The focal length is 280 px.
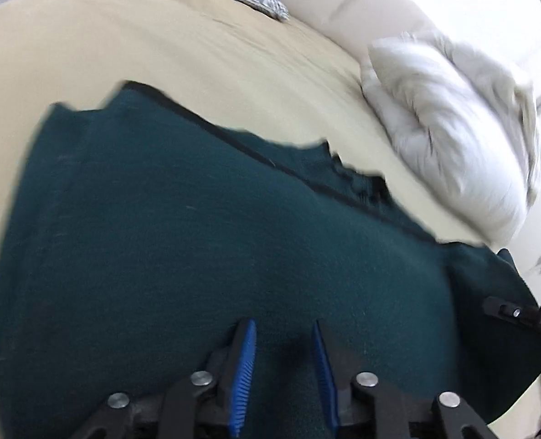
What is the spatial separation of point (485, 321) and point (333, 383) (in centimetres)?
22.0

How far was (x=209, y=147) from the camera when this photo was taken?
0.164 meters

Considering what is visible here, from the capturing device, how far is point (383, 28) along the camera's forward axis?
4.144 ft

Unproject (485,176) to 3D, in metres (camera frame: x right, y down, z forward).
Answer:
(0.436, -0.104, 0.447)

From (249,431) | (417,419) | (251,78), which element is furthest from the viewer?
(251,78)

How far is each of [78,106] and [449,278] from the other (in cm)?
36.0

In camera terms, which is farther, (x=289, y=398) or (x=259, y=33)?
(x=259, y=33)

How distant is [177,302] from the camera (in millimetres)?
101

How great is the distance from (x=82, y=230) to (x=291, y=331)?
10.2cm

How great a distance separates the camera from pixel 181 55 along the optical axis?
26.5 centimetres

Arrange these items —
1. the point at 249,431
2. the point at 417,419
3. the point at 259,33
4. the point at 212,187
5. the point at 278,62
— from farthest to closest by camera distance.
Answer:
the point at 259,33 → the point at 278,62 → the point at 212,187 → the point at 249,431 → the point at 417,419

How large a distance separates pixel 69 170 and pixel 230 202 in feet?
0.277

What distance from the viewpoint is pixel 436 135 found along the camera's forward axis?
490 mm

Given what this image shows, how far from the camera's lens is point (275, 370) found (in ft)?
0.349

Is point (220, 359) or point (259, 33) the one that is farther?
point (259, 33)

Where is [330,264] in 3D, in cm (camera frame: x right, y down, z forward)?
(3.6, 2.7, 16.3)

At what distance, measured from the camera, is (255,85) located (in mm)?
316

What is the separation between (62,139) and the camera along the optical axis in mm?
110

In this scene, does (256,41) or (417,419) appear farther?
(256,41)

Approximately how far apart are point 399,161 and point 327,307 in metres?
0.495

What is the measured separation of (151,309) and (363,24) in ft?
5.725

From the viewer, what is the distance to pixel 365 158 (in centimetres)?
38.9

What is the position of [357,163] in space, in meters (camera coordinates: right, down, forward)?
(0.114, -0.076, 0.354)
